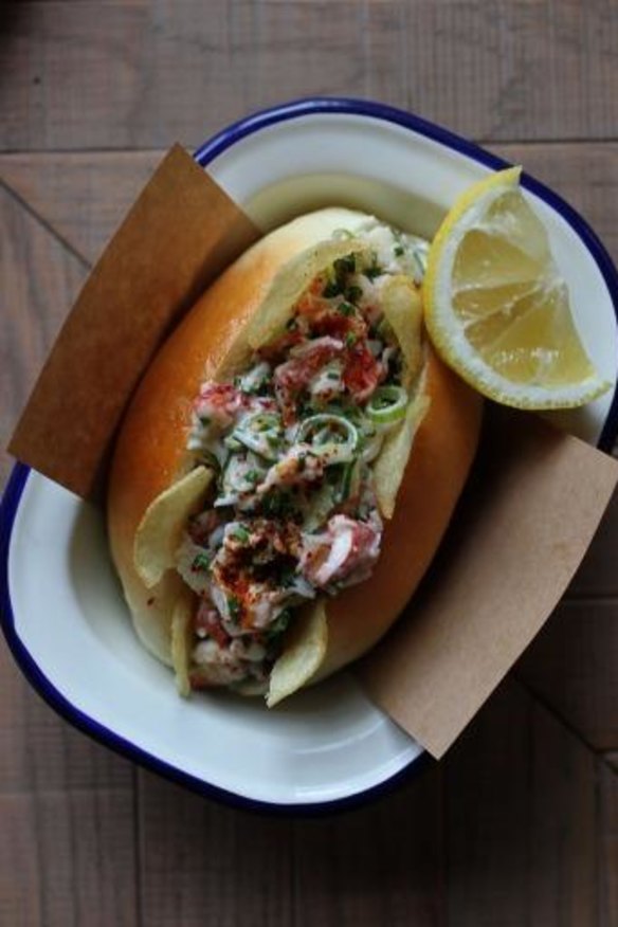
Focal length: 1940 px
* **the sliced spring onion located at <329, 437> width:** 1.6 centimeters.
* **the toasted bun est. width:** 9.6 centimeters.
* **physical length of the lemon slice:** 6.2 centimeters.
* **the lemon slice grasp width:** 3.8 centimeters.
